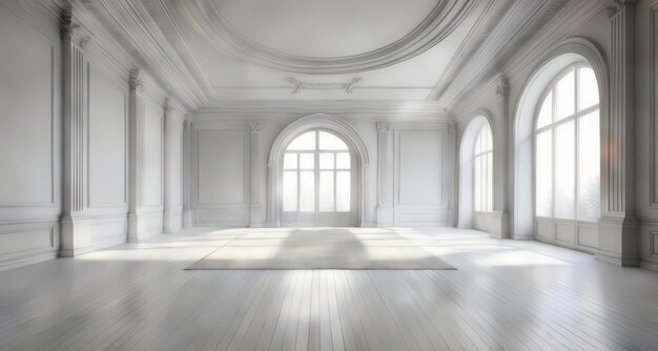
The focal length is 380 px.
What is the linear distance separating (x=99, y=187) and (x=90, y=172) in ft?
1.41

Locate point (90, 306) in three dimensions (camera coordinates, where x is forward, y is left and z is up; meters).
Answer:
(3.36, 2.10, -1.16)

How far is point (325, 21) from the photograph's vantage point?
7102mm

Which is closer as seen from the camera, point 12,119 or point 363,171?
point 12,119

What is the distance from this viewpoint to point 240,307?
3309 mm

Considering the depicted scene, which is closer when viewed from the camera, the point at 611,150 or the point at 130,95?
the point at 611,150

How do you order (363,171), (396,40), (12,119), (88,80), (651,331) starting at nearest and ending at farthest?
(651,331) → (12,119) → (88,80) → (396,40) → (363,171)

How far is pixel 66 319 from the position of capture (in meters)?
2.98

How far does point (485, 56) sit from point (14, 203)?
8.46 m

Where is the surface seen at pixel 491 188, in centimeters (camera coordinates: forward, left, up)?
(1021, -436, -35)

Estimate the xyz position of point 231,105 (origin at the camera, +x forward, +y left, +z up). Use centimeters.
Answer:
(1199, 307, 221)

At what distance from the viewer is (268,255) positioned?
6.05 m

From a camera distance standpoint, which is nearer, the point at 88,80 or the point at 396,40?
the point at 88,80

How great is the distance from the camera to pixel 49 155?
573cm

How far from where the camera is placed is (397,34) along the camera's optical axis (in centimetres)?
764

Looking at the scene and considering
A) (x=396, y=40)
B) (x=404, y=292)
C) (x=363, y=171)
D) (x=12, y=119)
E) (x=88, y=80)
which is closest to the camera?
(x=404, y=292)

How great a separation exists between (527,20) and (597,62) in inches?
53.4

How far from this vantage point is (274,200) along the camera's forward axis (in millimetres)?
12273

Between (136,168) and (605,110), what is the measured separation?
8.71 m

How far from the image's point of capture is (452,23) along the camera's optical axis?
6.89m

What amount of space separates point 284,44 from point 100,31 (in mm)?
3394

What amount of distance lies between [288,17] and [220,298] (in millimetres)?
5281

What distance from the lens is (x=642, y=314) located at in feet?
10.2
